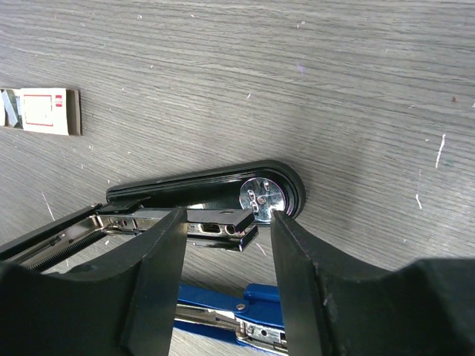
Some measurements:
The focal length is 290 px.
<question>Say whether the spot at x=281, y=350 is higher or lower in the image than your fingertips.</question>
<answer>lower</answer>
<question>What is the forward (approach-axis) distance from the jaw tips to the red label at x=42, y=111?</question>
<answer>about 5.0 in</answer>
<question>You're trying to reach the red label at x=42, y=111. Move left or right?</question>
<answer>left</answer>
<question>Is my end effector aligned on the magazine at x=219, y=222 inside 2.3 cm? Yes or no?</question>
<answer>yes</answer>
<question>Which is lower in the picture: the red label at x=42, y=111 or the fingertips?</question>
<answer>the fingertips</answer>
